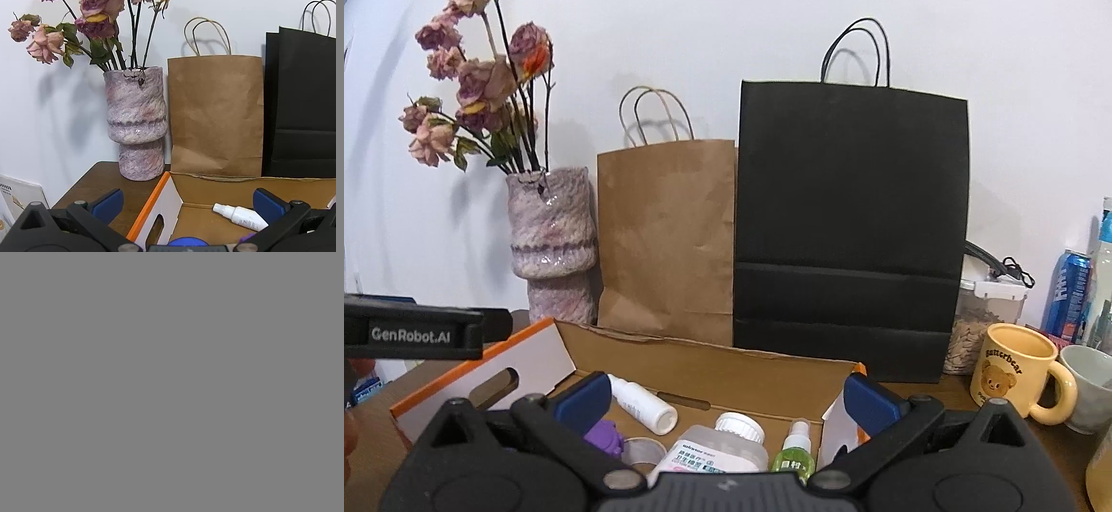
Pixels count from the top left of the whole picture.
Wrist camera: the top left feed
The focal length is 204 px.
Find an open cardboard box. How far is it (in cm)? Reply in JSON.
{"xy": [235, 189], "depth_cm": 32.4}
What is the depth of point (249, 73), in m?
0.39
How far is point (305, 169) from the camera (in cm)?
38.2
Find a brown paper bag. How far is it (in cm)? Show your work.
Location: (215, 115)
Endpoints: (169, 97), (262, 96)
Apparent size = sqrt((262 - 169)**2 + (97 - 96)**2) = 93 px
True size ~ 20.2 cm
Depth = focal length * true size / apparent size = 204 * 20.2 / 93 = 44.3 cm
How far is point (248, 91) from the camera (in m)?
0.40
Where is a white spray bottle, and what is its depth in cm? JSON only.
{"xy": [240, 217], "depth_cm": 28.9}
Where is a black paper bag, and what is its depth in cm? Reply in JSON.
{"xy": [317, 107], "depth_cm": 34.1}
